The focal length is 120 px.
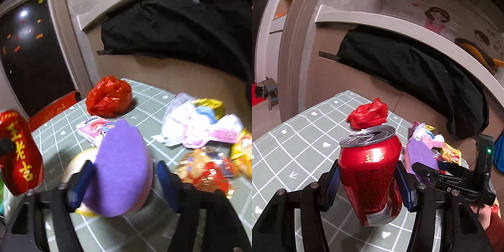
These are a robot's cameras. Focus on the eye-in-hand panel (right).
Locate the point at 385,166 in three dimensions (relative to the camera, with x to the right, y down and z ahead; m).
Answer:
(0.006, 0.028, 0.081)

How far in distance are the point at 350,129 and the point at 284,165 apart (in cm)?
18.0

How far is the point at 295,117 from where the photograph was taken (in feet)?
0.818

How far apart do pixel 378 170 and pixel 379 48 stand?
400mm

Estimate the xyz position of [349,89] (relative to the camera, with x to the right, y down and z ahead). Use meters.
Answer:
(-0.118, -0.156, 0.478)

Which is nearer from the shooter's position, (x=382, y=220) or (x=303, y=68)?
(x=382, y=220)

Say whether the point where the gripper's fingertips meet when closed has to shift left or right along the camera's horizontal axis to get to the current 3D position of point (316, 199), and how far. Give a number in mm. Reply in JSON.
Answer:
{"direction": "left", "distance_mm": 27}

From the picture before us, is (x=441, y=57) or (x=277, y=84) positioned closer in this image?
(x=441, y=57)

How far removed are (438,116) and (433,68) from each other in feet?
0.550

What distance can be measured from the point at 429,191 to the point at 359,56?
448 mm

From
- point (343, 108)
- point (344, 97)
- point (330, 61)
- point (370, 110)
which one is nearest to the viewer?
point (370, 110)

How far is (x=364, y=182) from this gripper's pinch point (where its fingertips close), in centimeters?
5.0

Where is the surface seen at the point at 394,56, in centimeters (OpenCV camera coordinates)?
(5.7, -22.8, 33.9)

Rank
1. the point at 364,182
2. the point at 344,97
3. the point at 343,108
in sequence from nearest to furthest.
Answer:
the point at 364,182, the point at 343,108, the point at 344,97

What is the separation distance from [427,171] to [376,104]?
7.19 inches

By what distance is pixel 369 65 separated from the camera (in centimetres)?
38.6

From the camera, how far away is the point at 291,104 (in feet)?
1.703

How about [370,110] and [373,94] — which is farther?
[373,94]

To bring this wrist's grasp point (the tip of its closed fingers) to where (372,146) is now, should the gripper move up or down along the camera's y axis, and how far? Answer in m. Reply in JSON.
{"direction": "up", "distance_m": 0.025}

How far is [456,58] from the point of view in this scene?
0.863 feet

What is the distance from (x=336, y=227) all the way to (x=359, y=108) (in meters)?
0.256

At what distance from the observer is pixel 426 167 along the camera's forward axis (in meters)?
0.192

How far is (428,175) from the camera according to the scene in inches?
6.79

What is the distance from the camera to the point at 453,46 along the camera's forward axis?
0.810ft

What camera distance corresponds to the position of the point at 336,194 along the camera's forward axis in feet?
0.536

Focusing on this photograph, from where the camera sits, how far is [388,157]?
0.083 metres

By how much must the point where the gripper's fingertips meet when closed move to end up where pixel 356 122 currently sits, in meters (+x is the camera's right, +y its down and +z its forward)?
(-0.039, -0.049, 0.150)
